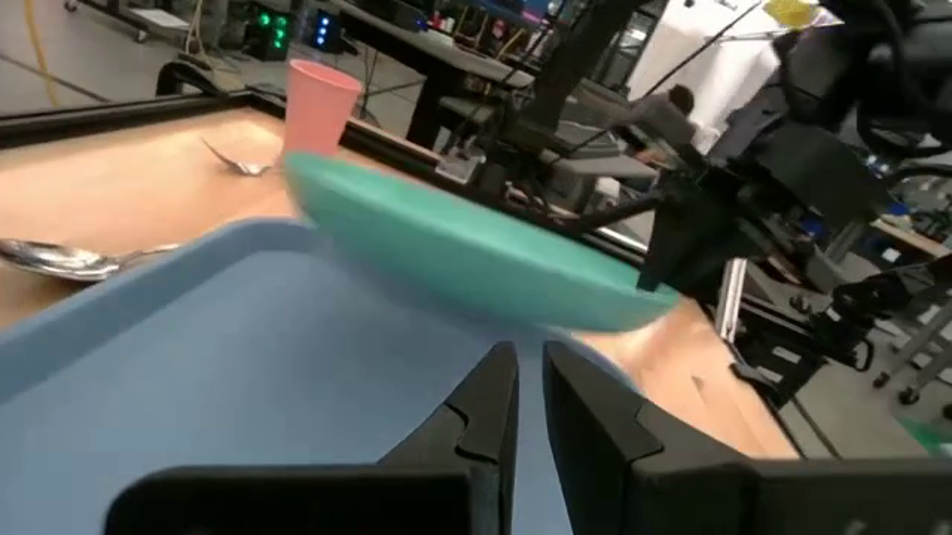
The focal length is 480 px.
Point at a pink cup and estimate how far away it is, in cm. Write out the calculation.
Position in the image: (322, 88)
Edges: (287, 106), (350, 110)
Size in pixels = sqrt((350 - 287)^2 + (110 - 106)^2) = 63 px
True size: about 6.8 cm
Depth = focal length * true size / size in pixels = 480 * 6.8 / 63 = 51.8 cm
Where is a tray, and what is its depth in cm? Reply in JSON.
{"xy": [256, 354], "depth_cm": 29.4}
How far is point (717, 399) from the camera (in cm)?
48.8
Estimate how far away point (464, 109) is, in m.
1.037
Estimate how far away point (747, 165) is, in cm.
28.3
